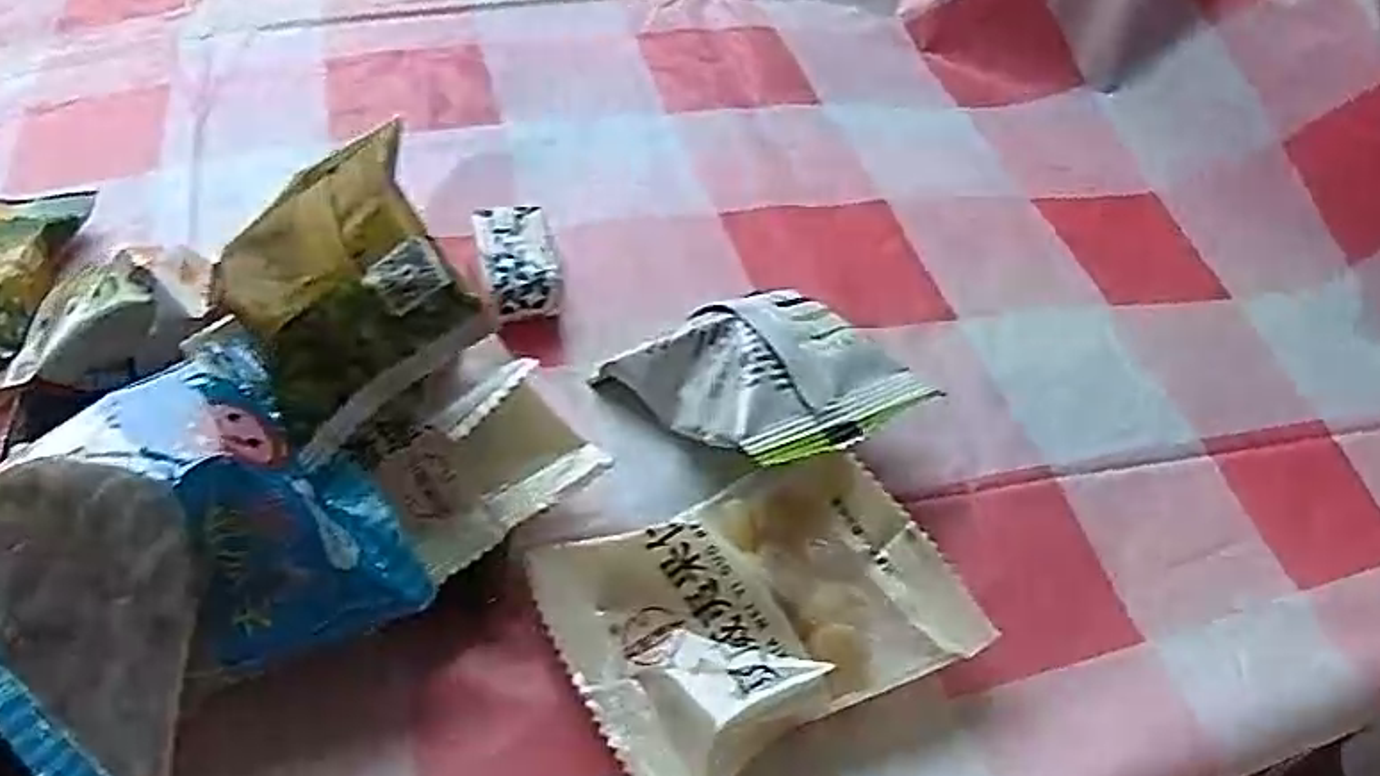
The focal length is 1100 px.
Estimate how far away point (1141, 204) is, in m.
0.376
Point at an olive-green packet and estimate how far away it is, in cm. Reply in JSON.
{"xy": [337, 272], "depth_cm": 19.1}
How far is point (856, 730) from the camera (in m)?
0.227
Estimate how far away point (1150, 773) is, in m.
0.234
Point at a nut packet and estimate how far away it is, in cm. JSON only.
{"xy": [783, 602], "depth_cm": 22.3}
